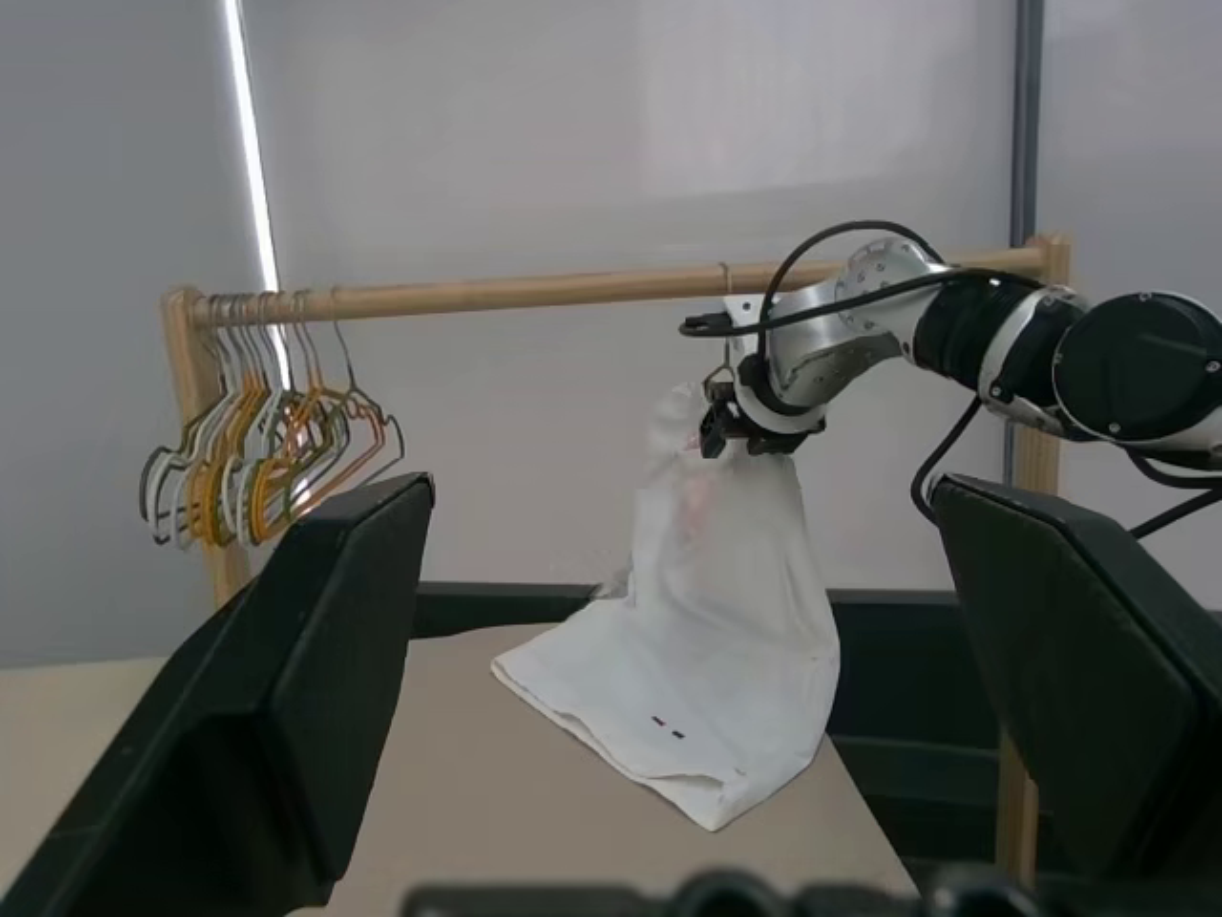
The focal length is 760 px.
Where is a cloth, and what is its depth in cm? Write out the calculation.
Location: (697, 679)
Endpoints: (613, 767), (798, 485)
Apparent size = √((798 - 613)² + (767 - 485)²) = 337 px
Actual size ≈ 25.1 cm
Distance from the camera = focal length · actual size / apparent size = 760 · 25.1 / 337 = 56.6 cm
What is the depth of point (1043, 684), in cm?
8.0
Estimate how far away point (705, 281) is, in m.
0.720
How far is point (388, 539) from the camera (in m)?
0.085
